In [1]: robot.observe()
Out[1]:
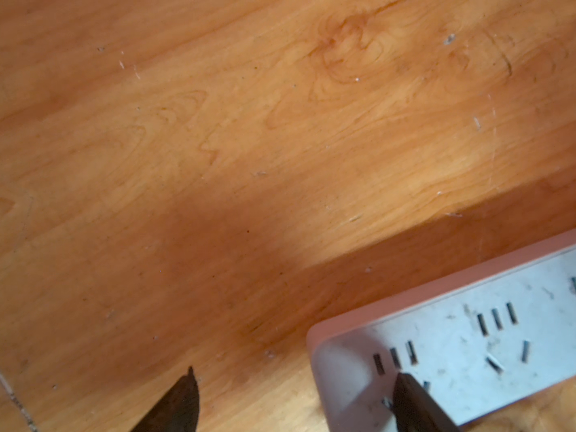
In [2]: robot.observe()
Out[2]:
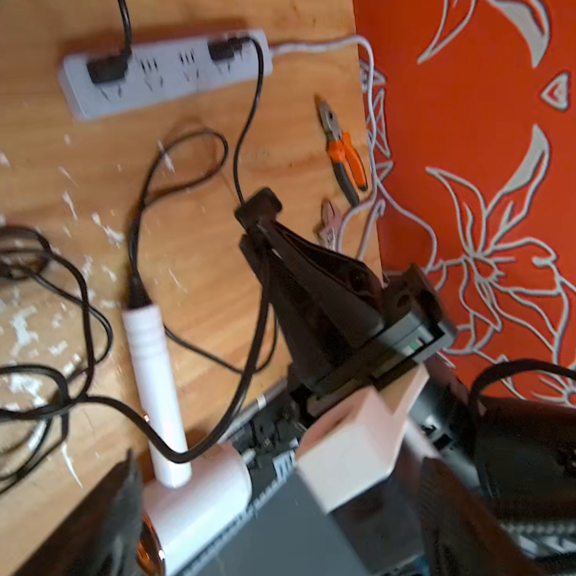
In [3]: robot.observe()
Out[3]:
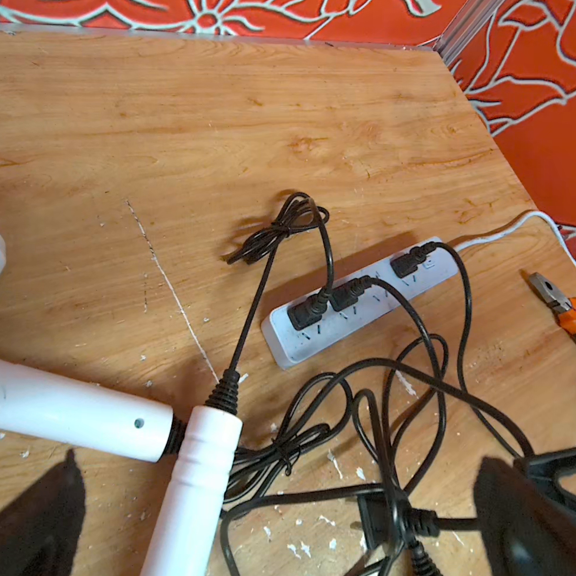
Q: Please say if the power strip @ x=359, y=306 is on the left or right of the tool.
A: Right
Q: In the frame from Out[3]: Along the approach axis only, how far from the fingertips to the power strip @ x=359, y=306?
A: 233 mm
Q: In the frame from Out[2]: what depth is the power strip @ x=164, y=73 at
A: 363 mm
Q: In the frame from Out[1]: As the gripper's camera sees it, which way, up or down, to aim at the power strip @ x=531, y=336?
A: Up
